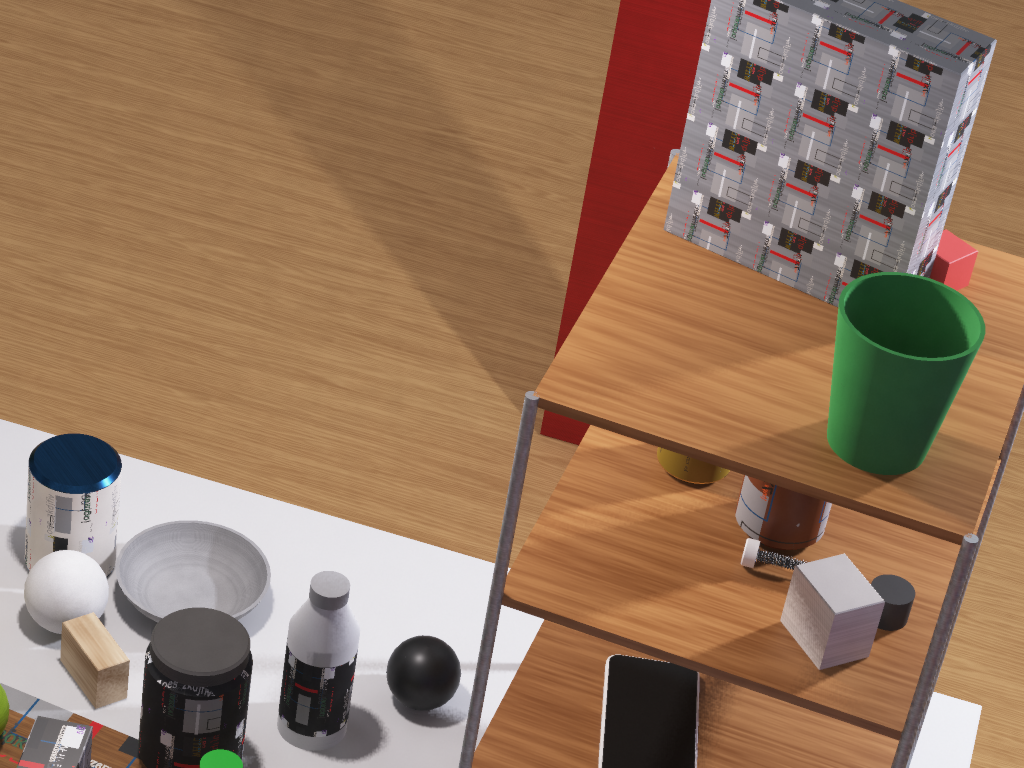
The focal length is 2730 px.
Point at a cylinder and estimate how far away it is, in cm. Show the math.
Location: (894, 600)
Edges: (891, 575), (899, 628)
Size in the image = sqrt((899 - 891)^2 + (628 - 575)^2) = 54 px
True size: about 3.6 cm
Depth = focal length * true size / size in the image = 2730 * 3.6 / 54 = 182.0 cm
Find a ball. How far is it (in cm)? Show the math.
Location: (65, 589)
Edges: (26, 606), (104, 573)
Size in the image = sqrt((104 - 26)^2 + (606 - 573)^2) = 85 px
True size: about 6.6 cm
Depth = focal length * true size / size in the image = 2730 * 6.6 / 85 = 212.0 cm
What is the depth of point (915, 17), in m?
1.72
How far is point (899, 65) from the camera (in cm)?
168.8
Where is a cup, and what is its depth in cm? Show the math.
Location: (890, 386)
Edges: (897, 474), (915, 275)
Size in the image = sqrt((915 - 897)^2 + (474 - 275)^2) = 200 px
True size: about 12.2 cm
Depth = focal length * true size / size in the image = 2730 * 12.2 / 200 = 166.5 cm
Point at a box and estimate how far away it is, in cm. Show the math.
Location: (826, 138)
Edges: (690, 103), (956, 178)
Size in the image = sqrt((956 - 690)^2 + (178 - 103)^2) = 276 px
True size: about 17.9 cm
Depth = focal length * true size / size in the image = 2730 * 17.9 / 276 = 177.1 cm
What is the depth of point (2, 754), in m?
2.06
